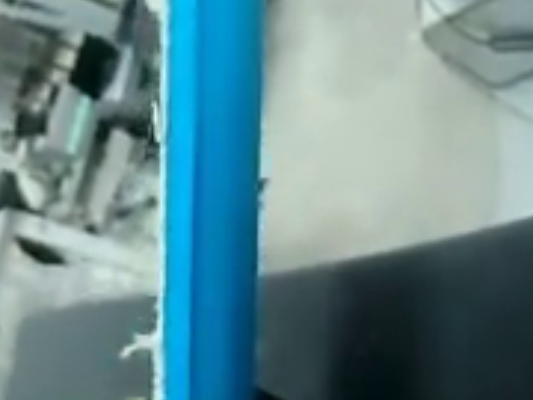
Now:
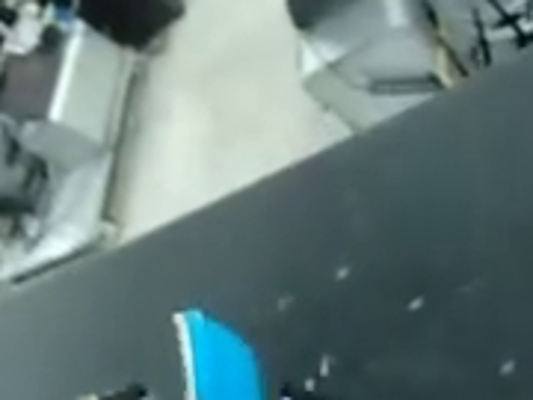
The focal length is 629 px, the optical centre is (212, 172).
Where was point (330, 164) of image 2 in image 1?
[348, 283]
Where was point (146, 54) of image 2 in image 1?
out of view
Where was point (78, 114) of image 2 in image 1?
hidden
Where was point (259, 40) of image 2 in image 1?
out of view
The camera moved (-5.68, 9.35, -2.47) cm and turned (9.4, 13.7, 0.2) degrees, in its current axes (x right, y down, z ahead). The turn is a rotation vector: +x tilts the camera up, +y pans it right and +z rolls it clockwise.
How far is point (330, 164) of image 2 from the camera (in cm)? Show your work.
In image 1: (348, 283)
Lens distortion: small
Without the rotation = (348, 283) rotated by (-9.4, -13.7, -0.2) degrees = (198, 390)
Parallax in y = 390 − 164 = 226 px
Pixels from centre = 390 − 172 = 218 px
Depth = (focal length × move down − pixels from centre × move ahead) ÷ parallax = (629 × 9.35 − 218 × (-2.47)) ÷ 226 = (5881.15 − (-538.46)) ÷ 226 = 6419.61 ÷ 226 = 28.4 cm
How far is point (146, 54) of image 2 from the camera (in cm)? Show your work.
In image 1: out of view, so can't triangulate
Estimated depth ≈ 228.4 cm
